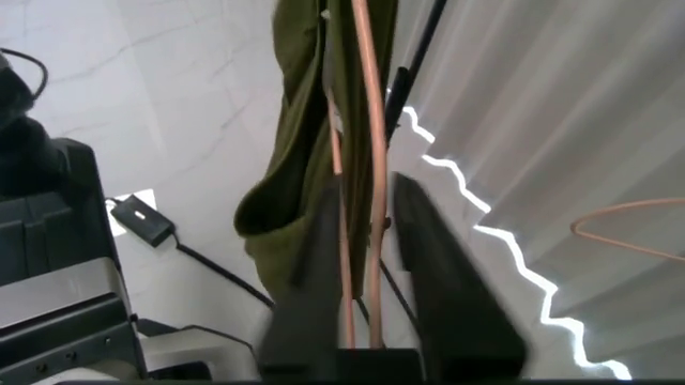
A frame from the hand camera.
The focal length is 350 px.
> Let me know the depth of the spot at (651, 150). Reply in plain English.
The picture puts the spot at (651, 150) at a depth of 90.6 centimeters.
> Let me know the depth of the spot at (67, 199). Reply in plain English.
The picture puts the spot at (67, 199) at a depth of 45.2 centimeters.
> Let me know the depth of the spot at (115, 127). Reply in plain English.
The picture puts the spot at (115, 127) at a depth of 145.4 centimeters.
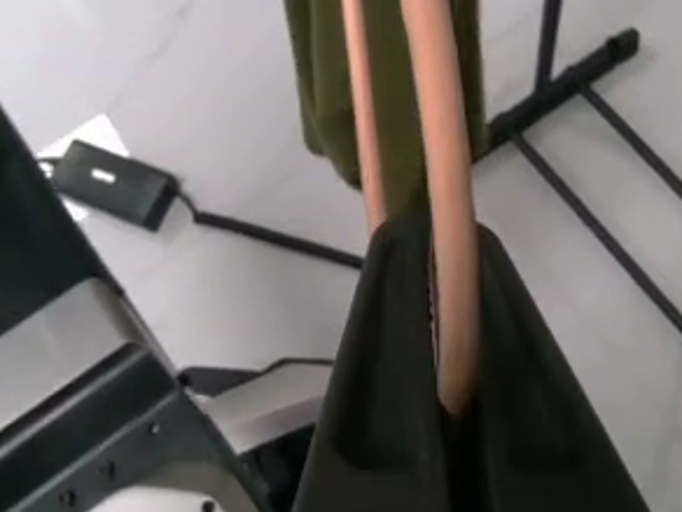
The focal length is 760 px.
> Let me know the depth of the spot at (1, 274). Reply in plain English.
The picture puts the spot at (1, 274) at a depth of 45.7 centimeters.
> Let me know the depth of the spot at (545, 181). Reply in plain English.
The picture puts the spot at (545, 181) at a depth of 120.5 centimeters.
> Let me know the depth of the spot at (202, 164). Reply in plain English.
The picture puts the spot at (202, 164) at a depth of 131.4 centimeters.
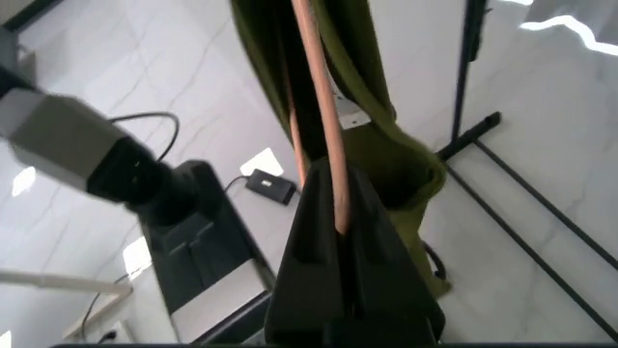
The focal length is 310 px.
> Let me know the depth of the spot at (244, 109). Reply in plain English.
The picture puts the spot at (244, 109) at a depth of 158.0 centimeters.
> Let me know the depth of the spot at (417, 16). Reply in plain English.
The picture puts the spot at (417, 16) at a depth of 144.3 centimeters.
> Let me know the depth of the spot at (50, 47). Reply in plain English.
The picture puts the spot at (50, 47) at a depth of 257.0 centimeters.
